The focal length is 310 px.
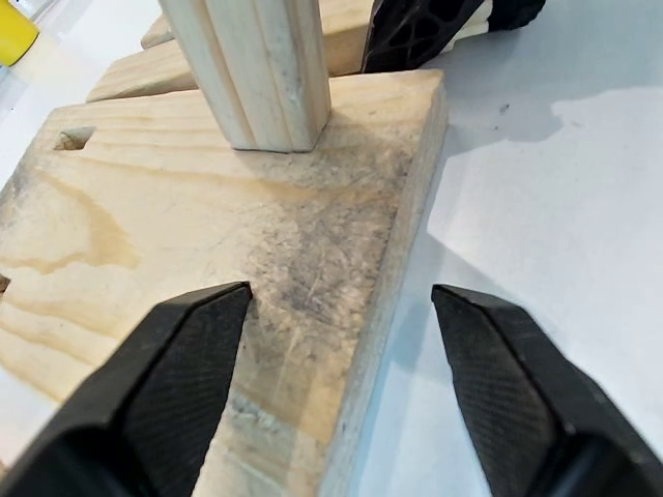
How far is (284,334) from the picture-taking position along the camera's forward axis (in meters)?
0.09

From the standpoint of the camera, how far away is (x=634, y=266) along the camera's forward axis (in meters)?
0.10

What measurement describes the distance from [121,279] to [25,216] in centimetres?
9.8

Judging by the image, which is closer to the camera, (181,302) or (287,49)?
(181,302)

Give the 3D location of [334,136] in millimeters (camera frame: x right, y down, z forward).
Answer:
(-1, -50, 116)

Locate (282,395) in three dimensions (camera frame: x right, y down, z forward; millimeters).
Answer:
(-15, 34, 85)

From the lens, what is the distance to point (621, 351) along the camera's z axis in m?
0.09

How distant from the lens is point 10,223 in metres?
0.17

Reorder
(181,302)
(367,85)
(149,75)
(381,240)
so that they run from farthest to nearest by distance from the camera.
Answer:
(149,75) → (367,85) → (381,240) → (181,302)

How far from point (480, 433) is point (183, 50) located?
141 mm

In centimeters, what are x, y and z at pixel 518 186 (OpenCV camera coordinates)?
(7.0, -3.3, 12.2)

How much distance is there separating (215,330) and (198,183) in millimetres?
76

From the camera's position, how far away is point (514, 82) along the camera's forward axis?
14.0cm

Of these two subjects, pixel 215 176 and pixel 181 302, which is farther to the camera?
pixel 215 176

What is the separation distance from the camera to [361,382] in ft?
0.30

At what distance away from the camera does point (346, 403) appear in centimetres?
8.3

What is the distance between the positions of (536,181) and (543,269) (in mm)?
37

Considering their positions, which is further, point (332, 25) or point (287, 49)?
point (332, 25)

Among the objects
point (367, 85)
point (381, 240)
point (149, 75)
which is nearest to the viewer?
point (381, 240)

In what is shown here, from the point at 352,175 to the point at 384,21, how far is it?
0.08 metres

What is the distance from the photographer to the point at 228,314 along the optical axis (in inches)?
3.32

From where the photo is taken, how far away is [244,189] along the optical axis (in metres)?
0.12

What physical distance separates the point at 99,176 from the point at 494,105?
18.9cm
